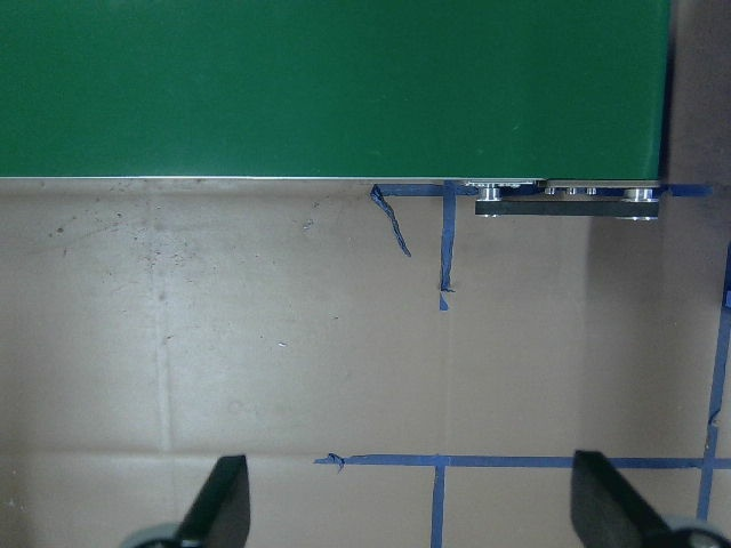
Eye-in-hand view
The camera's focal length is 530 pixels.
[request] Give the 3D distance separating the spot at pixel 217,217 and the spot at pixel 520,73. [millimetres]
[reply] ~261mm
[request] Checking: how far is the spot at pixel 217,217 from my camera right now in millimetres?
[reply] ~447mm
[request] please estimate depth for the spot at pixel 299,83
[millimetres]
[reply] ~362mm
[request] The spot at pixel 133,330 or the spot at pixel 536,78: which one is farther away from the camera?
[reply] the spot at pixel 133,330
